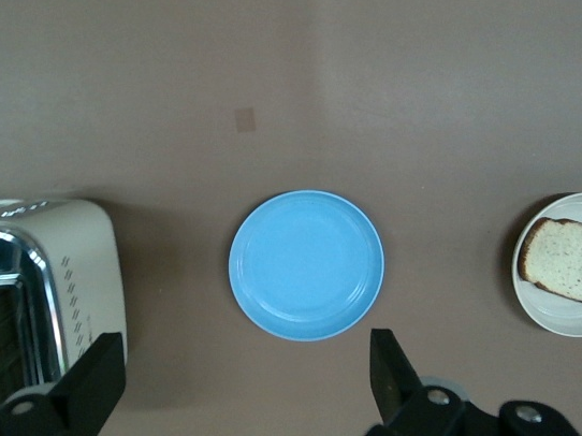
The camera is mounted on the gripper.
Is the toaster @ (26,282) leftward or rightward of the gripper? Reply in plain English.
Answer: To bring the tool in line with the toaster @ (26,282), nudge it left.
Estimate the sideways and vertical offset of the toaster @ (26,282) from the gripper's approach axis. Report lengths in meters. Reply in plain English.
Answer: To center the toaster @ (26,282) on the tool axis, the gripper moves 0.207 m to the left and 0.041 m down.
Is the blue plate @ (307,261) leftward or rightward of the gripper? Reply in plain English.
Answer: To bring the tool in line with the blue plate @ (307,261), nudge it right.
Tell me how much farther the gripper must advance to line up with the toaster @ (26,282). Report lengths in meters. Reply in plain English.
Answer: Only counting the approach direction, the toaster @ (26,282) is forward of the fingertip plane by 0.190 m.
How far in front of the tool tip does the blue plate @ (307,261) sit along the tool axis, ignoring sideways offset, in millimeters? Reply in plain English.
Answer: The axial distance from the jaws to the blue plate @ (307,261) is 376 mm.
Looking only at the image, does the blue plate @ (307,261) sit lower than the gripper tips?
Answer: No.
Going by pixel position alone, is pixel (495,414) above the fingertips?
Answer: No.
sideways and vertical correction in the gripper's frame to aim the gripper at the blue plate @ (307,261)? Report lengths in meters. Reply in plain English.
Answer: To center the blue plate @ (307,261) on the tool axis, the gripper moves 0.051 m to the right and 0.074 m down.
